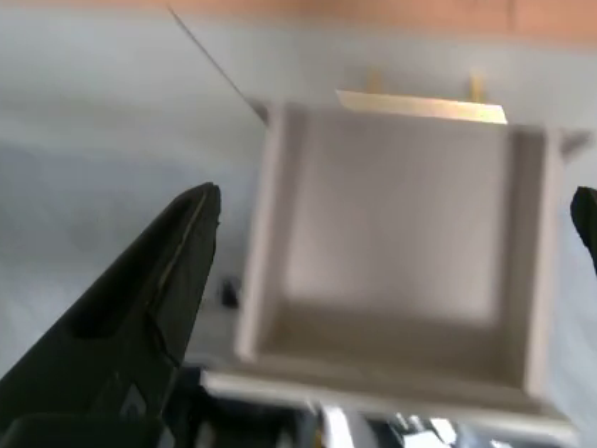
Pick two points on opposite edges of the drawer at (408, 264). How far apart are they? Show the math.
Physical span ≈ 35.3 cm
Endpoints: (251, 243), (550, 284)
Apparent span = √((550 - 251)² + (284 - 243)²) = 302 px
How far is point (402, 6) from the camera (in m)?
0.293
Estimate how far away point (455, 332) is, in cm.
65.3
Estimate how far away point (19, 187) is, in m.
1.102
